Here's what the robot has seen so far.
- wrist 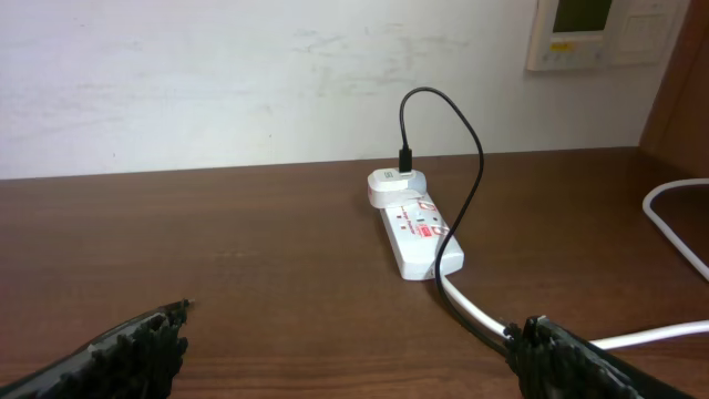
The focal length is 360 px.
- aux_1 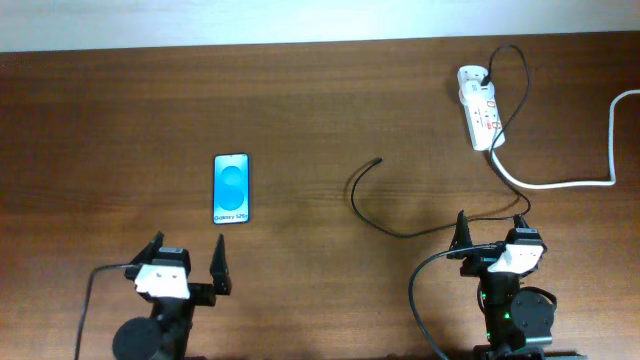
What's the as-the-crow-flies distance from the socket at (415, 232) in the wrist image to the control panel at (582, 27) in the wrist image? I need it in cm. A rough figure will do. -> about 43 centimeters
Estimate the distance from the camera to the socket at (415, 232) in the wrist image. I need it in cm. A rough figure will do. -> about 39 centimeters
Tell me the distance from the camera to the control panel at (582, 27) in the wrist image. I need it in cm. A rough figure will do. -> about 53 centimeters
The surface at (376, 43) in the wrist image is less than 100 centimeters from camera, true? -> yes
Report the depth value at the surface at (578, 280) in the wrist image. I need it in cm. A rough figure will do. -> about 35 centimeters
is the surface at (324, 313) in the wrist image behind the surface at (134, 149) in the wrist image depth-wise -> no
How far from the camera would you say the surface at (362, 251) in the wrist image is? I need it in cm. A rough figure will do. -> about 41 centimeters
